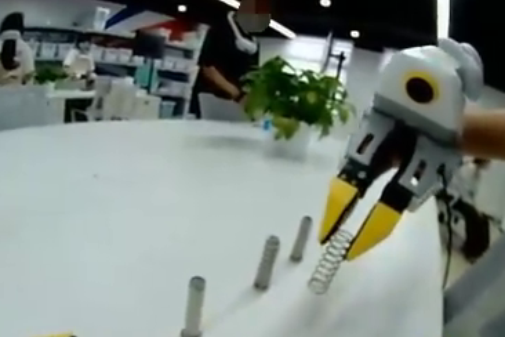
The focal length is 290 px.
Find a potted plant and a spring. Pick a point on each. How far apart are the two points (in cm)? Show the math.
Potted plant: pixel (302, 100), depth ≈ 88.1 cm
Spring: pixel (335, 250), depth ≈ 19.5 cm
Gap in the image plane ≈ 38.5 cm
Depth gap = 88.1 - 19.5 = 68.6 cm
Distance = sqrt(gap in the image plane^2 + depth gap^2) = sqrt(38.5^2 + 68.6^2) = 78.7 cm
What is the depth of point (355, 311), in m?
0.28
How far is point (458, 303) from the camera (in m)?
0.32
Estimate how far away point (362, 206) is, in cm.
62.1
